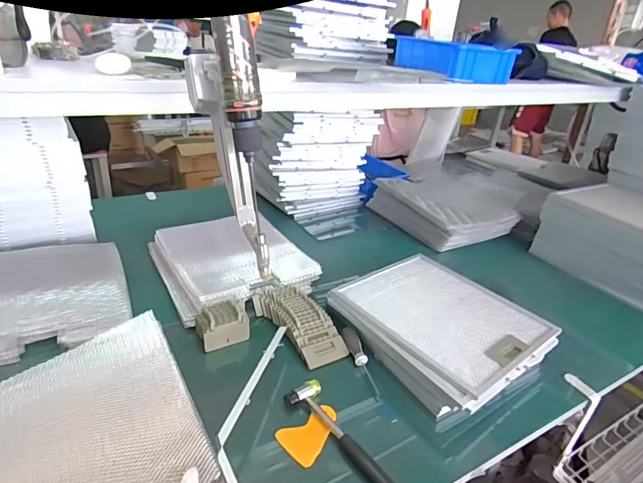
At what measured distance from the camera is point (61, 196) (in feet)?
3.23

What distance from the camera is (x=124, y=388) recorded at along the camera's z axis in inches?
23.73

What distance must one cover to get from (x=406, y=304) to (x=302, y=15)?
0.78m

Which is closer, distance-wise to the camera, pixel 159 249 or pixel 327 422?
pixel 327 422

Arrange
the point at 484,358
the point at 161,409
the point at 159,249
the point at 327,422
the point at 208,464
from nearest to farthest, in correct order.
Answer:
the point at 208,464 → the point at 161,409 → the point at 327,422 → the point at 484,358 → the point at 159,249

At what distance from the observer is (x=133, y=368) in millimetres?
626

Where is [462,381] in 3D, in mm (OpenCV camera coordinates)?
(221, 220, 673)

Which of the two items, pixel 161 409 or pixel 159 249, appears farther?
pixel 159 249

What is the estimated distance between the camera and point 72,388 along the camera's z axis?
61.0 cm

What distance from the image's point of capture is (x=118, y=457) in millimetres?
529

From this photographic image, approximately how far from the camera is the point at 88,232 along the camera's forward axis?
105.5cm

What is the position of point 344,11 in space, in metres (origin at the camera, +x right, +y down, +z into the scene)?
(0.059, -0.593, 1.104)

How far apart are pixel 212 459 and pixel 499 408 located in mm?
528

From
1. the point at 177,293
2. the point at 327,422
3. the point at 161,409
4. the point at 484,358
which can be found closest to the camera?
the point at 161,409

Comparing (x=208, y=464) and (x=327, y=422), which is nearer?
(x=208, y=464)

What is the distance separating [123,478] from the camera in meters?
0.51

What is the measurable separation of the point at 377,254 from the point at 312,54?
56.5 cm

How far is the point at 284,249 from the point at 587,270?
0.77 m

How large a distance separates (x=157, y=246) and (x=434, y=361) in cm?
69.5

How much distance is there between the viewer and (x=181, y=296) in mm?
887

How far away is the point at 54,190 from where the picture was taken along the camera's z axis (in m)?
0.97

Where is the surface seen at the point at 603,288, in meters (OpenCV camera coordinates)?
(0.697, 0.116, 1.060)

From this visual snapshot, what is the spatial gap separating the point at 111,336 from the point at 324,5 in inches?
35.49
